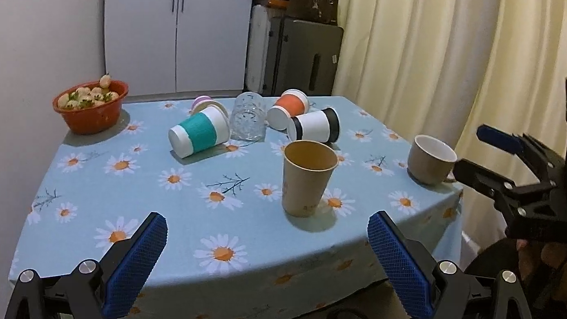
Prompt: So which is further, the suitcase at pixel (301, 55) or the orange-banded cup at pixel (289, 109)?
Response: The suitcase.

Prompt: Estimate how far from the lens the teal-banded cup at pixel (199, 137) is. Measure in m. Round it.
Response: Around 0.41m.

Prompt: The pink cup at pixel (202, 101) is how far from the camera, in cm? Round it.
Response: Around 46cm.

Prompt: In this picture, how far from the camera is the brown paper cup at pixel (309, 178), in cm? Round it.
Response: Around 29cm.

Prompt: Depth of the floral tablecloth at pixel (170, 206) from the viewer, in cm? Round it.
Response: Around 32cm.

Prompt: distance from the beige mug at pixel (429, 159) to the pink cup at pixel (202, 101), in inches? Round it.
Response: Around 17in.

